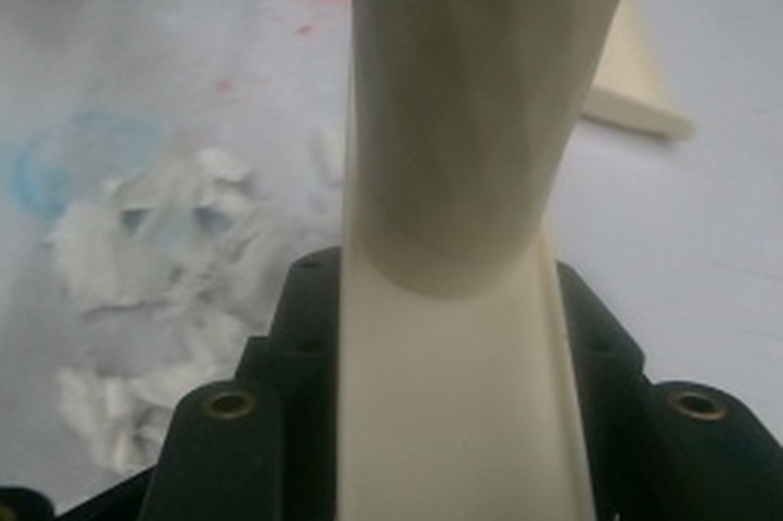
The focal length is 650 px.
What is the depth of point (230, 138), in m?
0.201
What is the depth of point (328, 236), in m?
0.199
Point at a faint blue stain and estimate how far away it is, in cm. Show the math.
Pixel: (105, 144)
Edges: (12, 192), (150, 123)
Span in pixels = sqrt((150 - 12)**2 + (192 - 123)**2) = 154 px
True span ~ 4.4 cm
Depth = focal length * true span / span in pixels = 650 * 4.4 / 154 = 18.6 cm
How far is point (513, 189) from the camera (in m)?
0.079
